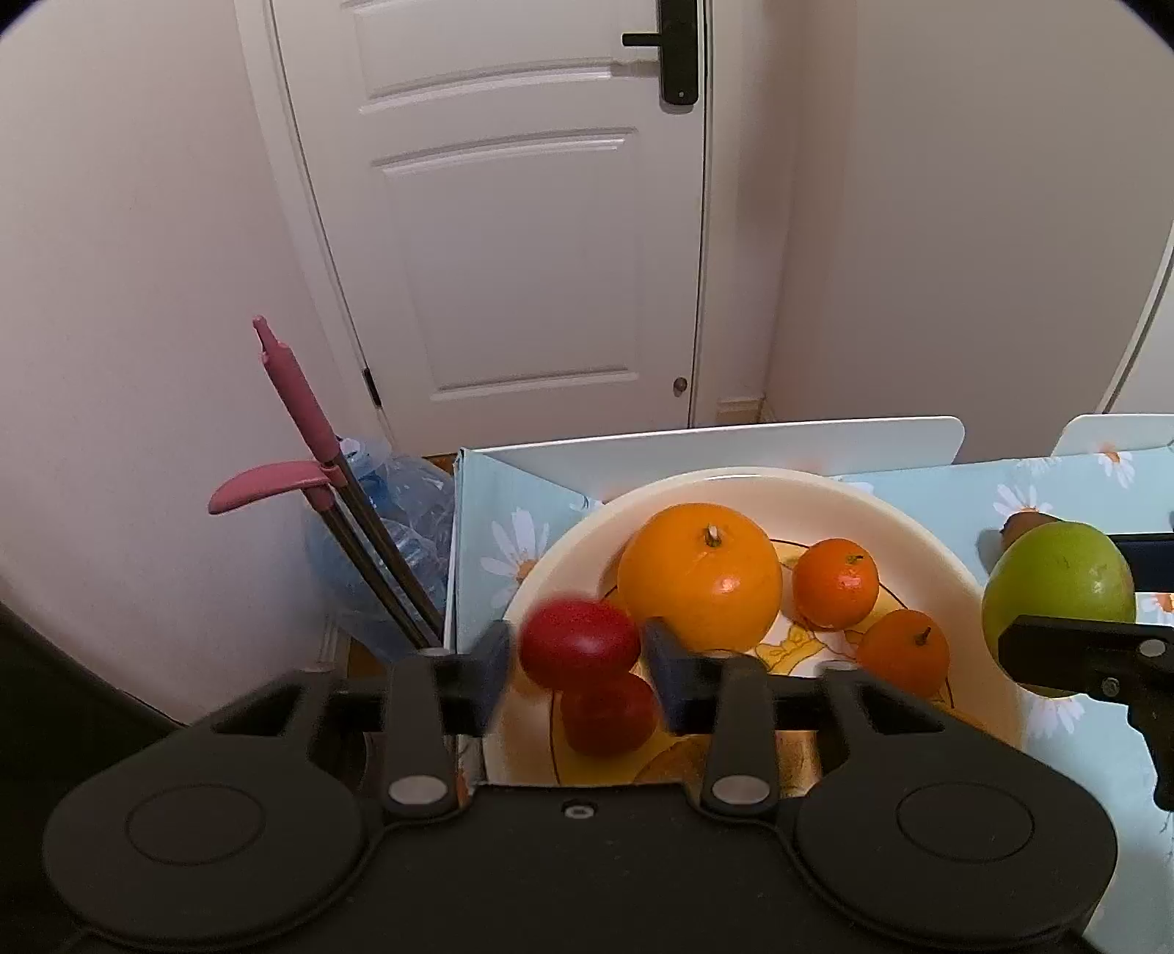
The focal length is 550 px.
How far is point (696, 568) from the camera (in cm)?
17.8
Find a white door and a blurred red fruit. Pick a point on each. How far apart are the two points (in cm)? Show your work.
White door: pixel (528, 219), depth ≈ 95.0 cm
Blurred red fruit: pixel (580, 643), depth ≈ 17.3 cm
Difference in the image plane ≈ 61.2 cm
Depth difference = 95.0 − 17.3 = 77.7 cm
Straight-line distance = √(difference in the image plane² + depth difference²) = √(61.2² + 77.7²) = 98.9 cm
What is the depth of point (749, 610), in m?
0.18
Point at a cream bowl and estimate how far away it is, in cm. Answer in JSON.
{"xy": [917, 527], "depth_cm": 20.4}
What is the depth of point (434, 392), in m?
1.25
